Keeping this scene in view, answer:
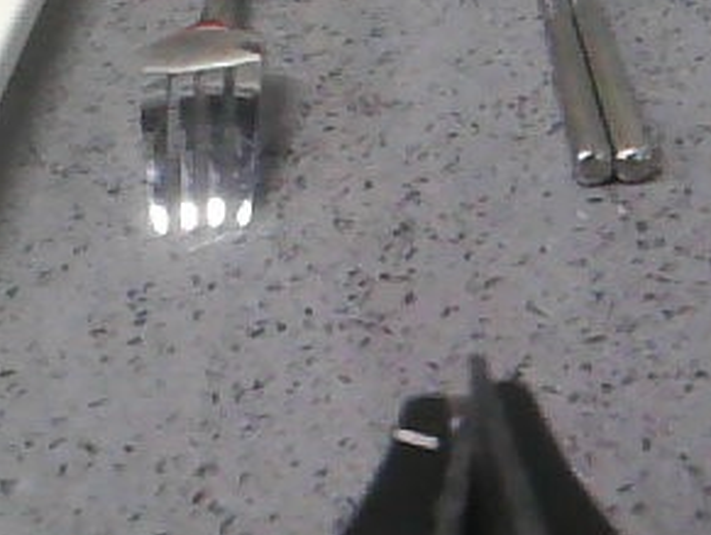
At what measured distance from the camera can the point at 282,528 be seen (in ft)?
0.55

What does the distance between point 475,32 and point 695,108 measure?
2.13 inches

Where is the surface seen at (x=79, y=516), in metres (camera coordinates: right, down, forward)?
(-0.038, 0.034, 0.174)

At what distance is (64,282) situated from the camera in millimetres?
212

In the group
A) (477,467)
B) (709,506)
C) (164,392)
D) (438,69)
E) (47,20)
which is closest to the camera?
(477,467)

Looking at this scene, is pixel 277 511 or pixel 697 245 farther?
pixel 697 245

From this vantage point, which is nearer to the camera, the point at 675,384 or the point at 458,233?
the point at 675,384

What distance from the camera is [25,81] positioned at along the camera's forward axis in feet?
0.86

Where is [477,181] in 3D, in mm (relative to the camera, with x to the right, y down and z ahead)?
(23, -16, 221)

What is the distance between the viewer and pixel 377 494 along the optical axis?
94 millimetres

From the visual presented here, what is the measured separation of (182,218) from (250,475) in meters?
0.06

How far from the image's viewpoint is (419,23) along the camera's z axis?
26.6 cm

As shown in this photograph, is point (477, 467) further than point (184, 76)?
No

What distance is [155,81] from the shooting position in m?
0.24

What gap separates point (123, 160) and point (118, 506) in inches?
3.31

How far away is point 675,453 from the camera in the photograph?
0.17 meters

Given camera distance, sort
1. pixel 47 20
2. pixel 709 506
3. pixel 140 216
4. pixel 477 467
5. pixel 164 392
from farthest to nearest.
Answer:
pixel 47 20, pixel 140 216, pixel 164 392, pixel 709 506, pixel 477 467

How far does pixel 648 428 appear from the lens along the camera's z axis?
0.17m

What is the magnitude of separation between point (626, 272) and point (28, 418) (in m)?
0.10

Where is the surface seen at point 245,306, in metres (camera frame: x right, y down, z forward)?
(-0.018, 0.006, 0.202)

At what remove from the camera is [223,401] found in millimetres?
187

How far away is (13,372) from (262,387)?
0.04 metres

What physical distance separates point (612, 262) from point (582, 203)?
1.6 cm
